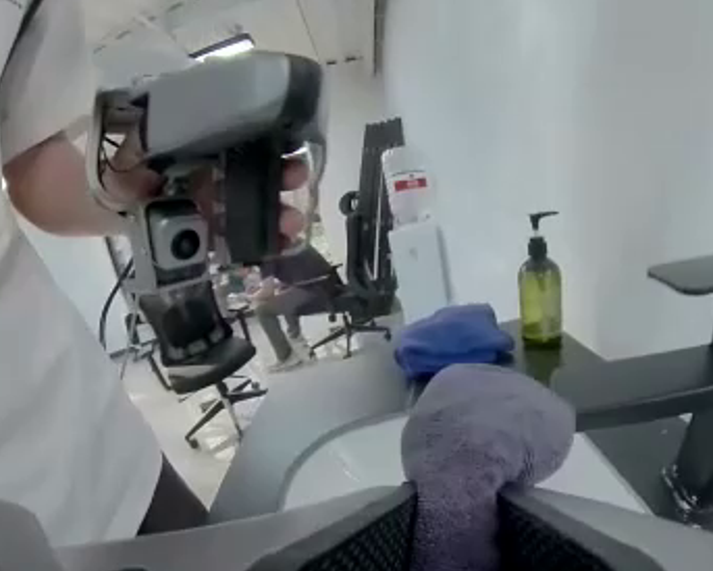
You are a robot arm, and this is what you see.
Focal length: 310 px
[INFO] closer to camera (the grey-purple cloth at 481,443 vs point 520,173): the grey-purple cloth at 481,443
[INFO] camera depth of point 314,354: 99.4 inches
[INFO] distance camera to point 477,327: 16.0 inches
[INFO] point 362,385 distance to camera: 17.2 inches
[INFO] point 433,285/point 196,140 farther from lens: point 433,285
